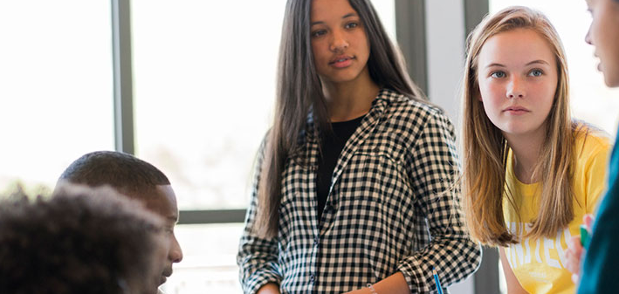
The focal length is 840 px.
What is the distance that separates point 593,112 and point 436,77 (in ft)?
2.47

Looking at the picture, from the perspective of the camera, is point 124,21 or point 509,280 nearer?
point 509,280

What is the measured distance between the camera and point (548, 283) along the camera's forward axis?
5.35 ft

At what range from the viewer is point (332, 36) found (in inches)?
80.0

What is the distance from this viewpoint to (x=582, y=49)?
3553mm

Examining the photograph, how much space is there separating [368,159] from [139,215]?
1.15 metres

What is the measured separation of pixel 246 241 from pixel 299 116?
1.13 feet

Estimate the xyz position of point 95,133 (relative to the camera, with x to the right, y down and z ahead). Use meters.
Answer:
(-0.87, -0.05, 3.55)

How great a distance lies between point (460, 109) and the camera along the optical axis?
187 centimetres

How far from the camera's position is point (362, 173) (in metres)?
1.94

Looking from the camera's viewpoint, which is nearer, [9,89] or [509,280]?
[509,280]

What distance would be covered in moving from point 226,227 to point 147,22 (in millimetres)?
904

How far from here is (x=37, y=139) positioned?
11.6 feet

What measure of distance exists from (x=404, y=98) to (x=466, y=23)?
61.8 inches

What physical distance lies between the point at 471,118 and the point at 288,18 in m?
0.53

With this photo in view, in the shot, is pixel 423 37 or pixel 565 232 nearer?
pixel 565 232

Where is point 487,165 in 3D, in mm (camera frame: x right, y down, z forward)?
(384, 39, 1793)

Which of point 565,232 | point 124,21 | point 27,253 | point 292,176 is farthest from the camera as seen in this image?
point 124,21

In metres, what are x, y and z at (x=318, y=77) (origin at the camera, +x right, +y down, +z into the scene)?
(0.02, -0.17, 2.06)

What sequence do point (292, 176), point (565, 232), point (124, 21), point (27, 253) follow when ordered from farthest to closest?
point (124, 21), point (292, 176), point (565, 232), point (27, 253)

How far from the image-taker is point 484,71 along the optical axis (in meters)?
1.80

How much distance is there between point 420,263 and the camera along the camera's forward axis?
73.5 inches

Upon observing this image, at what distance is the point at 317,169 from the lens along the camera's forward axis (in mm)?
2028
